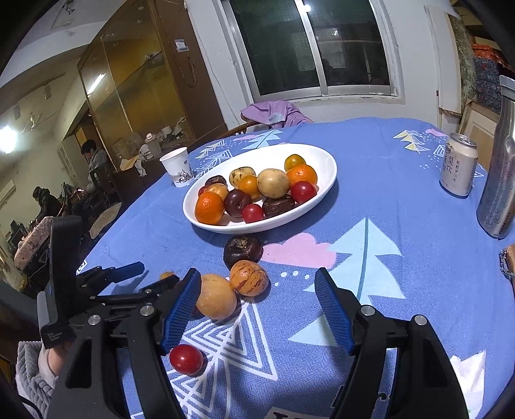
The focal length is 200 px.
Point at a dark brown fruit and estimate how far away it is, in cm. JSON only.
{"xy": [272, 207], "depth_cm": 24.6}
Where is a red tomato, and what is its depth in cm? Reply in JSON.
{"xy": [303, 191], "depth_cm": 23.5}
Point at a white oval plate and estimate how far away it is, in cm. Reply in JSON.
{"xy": [272, 156], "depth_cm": 39.8}
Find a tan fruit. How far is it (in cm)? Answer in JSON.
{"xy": [217, 298], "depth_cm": 16.0}
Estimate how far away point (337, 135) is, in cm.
45.4
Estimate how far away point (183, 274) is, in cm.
23.8
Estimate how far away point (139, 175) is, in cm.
133.7
